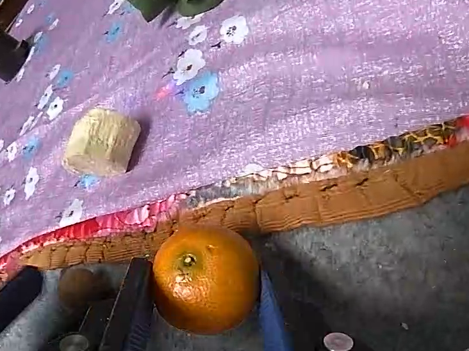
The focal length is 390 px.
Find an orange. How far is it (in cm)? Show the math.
Position in the image: (204, 269)
Endpoints: (206, 226), (206, 334)
Apparent size = 334 - 226 = 108 px
Physical size ≈ 3.2 cm
Depth = focal length × physical size / apparent size = 390 × 3.2 / 108 = 11.6 cm
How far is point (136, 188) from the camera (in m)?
0.200
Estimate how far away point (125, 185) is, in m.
0.209
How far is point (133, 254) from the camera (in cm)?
17.4
